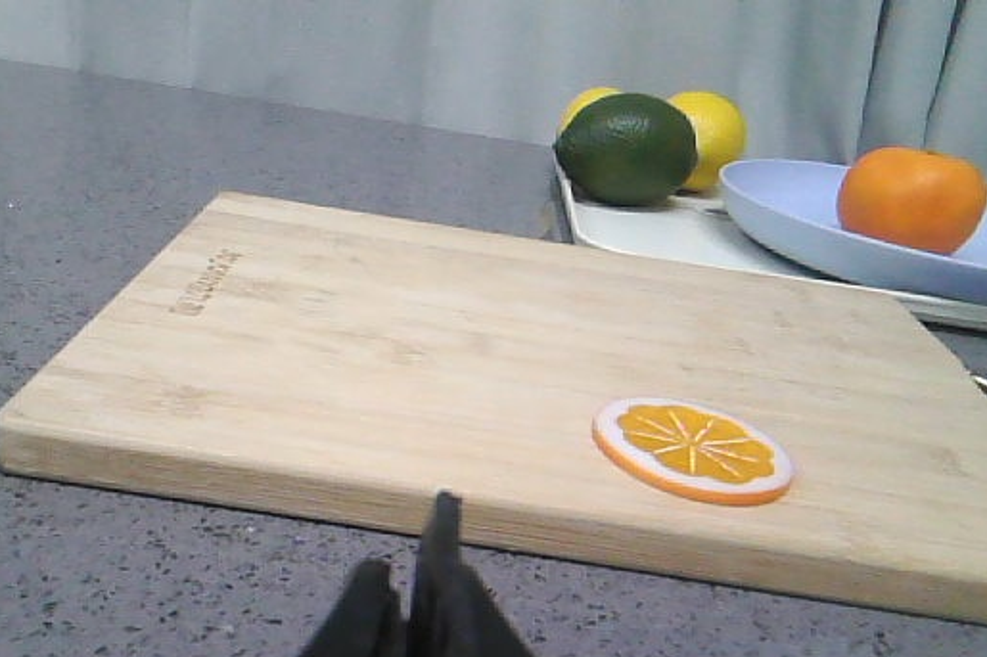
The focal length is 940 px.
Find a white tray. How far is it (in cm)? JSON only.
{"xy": [687, 228], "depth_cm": 56.9}
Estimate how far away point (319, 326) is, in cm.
32.8
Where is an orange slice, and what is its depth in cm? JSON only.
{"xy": [692, 451], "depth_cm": 27.6}
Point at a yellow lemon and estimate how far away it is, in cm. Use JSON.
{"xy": [713, 113], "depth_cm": 62.0}
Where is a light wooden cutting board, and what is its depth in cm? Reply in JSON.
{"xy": [309, 362], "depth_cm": 30.2}
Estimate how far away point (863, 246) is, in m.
0.47
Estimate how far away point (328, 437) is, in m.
0.26
